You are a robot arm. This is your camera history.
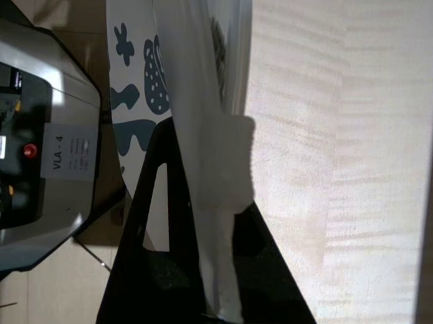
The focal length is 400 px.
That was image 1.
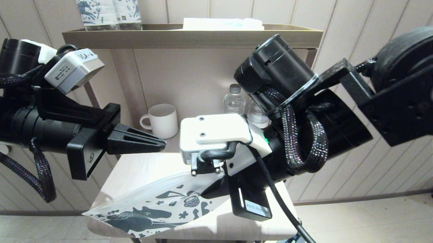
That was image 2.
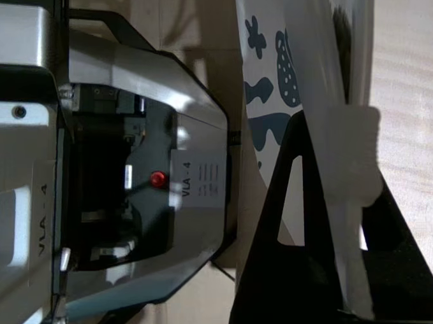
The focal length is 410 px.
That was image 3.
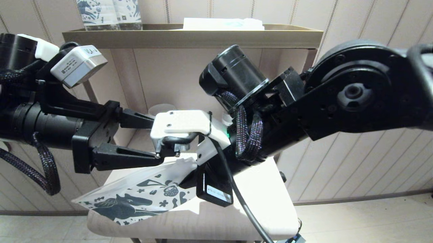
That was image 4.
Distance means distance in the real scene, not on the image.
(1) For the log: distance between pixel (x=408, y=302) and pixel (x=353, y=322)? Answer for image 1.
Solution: Roughly 4.6 centimetres
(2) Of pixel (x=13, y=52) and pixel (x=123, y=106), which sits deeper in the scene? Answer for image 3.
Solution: Pixel (x=123, y=106)
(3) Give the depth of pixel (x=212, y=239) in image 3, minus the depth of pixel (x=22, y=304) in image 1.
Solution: -20.3 centimetres
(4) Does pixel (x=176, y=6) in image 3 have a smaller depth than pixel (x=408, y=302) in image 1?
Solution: No
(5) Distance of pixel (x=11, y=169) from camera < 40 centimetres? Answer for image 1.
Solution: No
